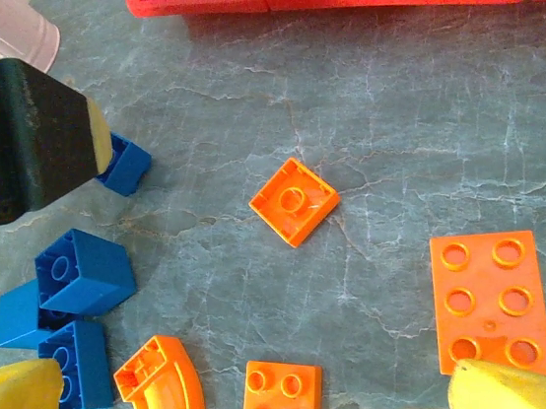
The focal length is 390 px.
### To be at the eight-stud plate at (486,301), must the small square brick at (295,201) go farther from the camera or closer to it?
Closer

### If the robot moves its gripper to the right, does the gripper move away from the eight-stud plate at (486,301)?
No

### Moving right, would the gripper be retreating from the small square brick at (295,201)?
No

